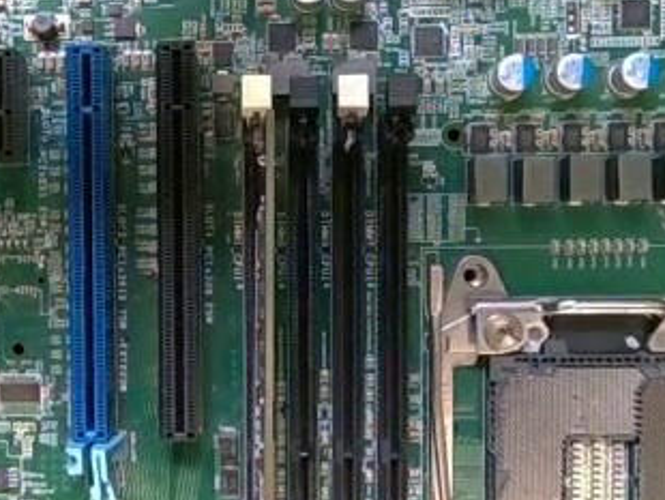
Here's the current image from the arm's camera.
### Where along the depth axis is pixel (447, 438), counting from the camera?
7.9 inches.

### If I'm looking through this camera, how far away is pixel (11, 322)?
7.6 inches.

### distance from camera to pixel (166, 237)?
7.6 inches.

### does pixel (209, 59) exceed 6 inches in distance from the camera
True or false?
True.

